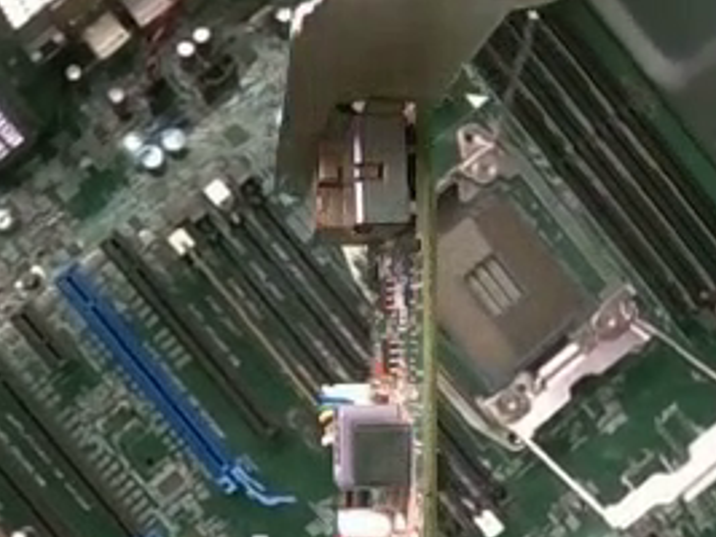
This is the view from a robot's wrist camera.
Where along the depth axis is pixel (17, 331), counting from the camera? Seen from the camera, pixel (17, 331) lies at a depth of 36.4 centimetres.
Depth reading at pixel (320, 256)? The estimated depth of pixel (320, 256) from the camera is 38.4 centimetres.
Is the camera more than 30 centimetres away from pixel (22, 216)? yes
